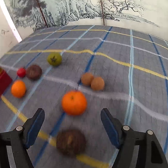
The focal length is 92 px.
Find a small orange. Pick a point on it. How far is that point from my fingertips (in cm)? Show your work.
Where the fingertips would meet: pixel (73, 110), depth ≈ 12.9 cm
Small orange: pixel (74, 102), depth ≈ 12.9 cm
Forward = object depth − fingertip depth = 12.9 − 12.9 = 0.0 cm
Right of the fingertips ≈ 0.2 cm
Down from the fingertips ≈ -1.2 cm
Total distance = √(forward² + right² + down²) = √(0.0² + 0.2² + (-1.2)²) = 1.2 cm
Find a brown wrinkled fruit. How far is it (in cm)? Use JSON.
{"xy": [70, 142], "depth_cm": 9.7}
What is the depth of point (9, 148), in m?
0.119
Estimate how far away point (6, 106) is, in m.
0.189
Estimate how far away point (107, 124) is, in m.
0.091
